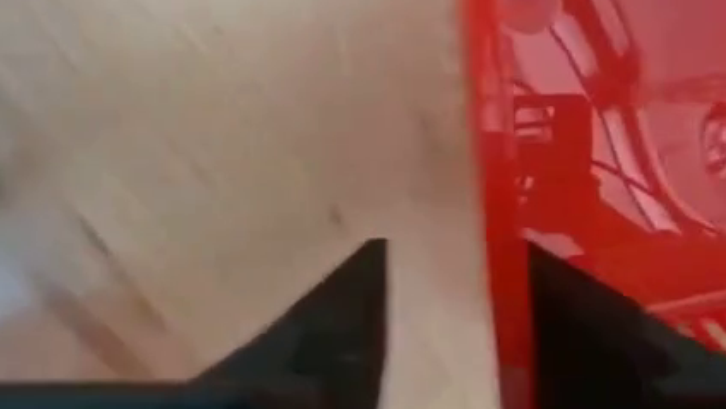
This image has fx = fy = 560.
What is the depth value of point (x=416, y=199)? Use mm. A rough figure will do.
128

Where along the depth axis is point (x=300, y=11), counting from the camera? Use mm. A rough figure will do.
115

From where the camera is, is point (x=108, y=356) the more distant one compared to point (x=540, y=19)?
Yes

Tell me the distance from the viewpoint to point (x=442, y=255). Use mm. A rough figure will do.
133

